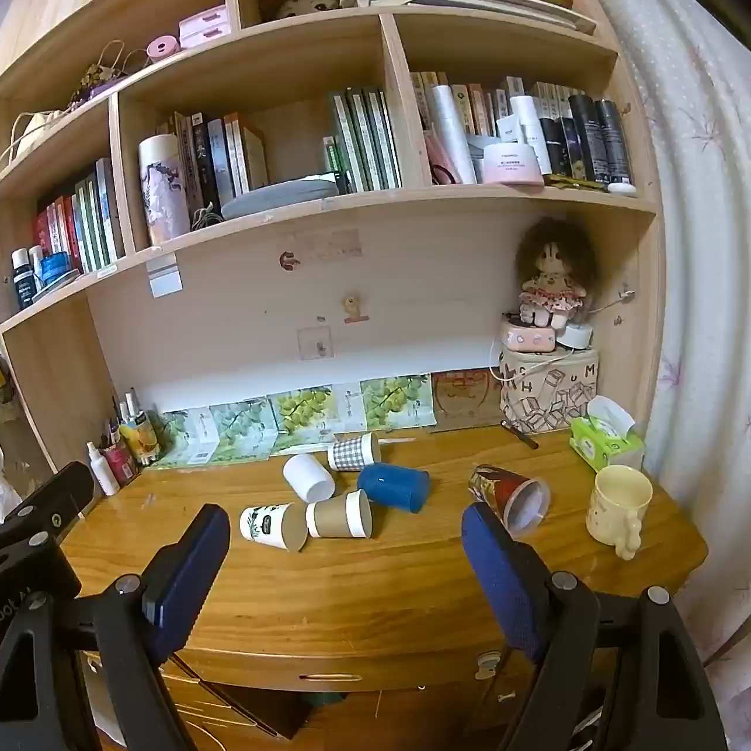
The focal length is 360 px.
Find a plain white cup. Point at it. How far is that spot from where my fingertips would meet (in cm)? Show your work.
Where the fingertips would meet: pixel (350, 510), depth ≈ 12.9 cm
Plain white cup: pixel (304, 474), depth ≈ 59.2 cm
Ahead = object depth - fingertip depth = 59.2 - 12.9 = 46.3 cm
Right of the fingertips ≈ -7.2 cm
Down from the fingertips ≈ 6.8 cm
Distance = √(ahead² + right² + down²) = √(46.3² + (-7.2)² + 6.8²) = 47.3 cm
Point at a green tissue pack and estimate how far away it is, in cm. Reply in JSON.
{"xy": [605, 437], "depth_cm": 49.0}
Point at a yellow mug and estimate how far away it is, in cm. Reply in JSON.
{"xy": [622, 493], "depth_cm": 39.6}
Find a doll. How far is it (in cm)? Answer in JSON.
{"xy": [557, 271], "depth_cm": 55.7}
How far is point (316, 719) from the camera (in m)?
0.757
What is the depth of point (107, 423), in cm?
74.1
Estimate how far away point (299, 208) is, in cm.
36.6
